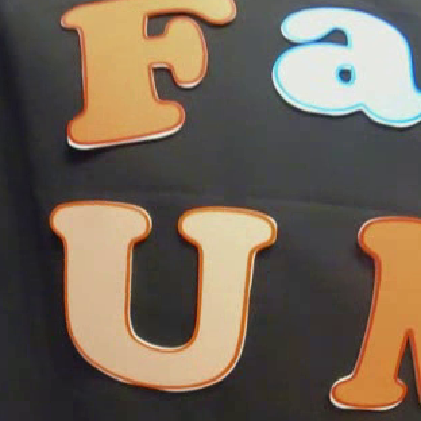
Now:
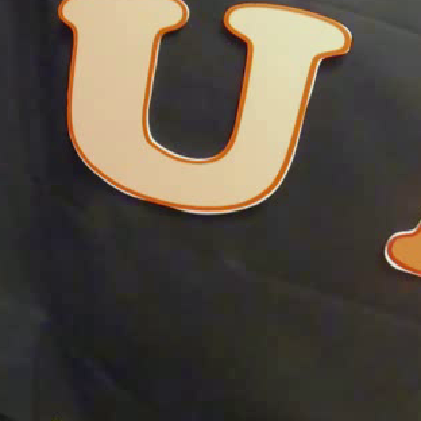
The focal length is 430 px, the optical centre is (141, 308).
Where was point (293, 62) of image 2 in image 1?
[234, 259]
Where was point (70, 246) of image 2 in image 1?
[77, 420]
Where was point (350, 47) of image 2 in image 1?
[276, 237]
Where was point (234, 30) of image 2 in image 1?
[186, 235]
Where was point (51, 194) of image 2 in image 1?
[58, 380]
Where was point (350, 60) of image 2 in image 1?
[278, 246]
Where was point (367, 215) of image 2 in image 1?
[311, 368]
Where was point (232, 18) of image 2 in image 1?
[184, 224]
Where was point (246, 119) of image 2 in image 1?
[204, 312]
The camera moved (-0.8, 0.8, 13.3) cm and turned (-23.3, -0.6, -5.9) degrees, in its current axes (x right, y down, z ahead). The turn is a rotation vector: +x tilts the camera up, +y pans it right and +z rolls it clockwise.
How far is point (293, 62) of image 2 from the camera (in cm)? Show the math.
Same point in image 1: (234, 259)
Lens distortion: too large to triangulate
Depth by eye: about 33.6 cm
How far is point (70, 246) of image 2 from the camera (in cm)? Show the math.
Same point in image 1: (77, 420)
Lens distortion: too large to triangulate
Depth by eye: about 56.9 cm
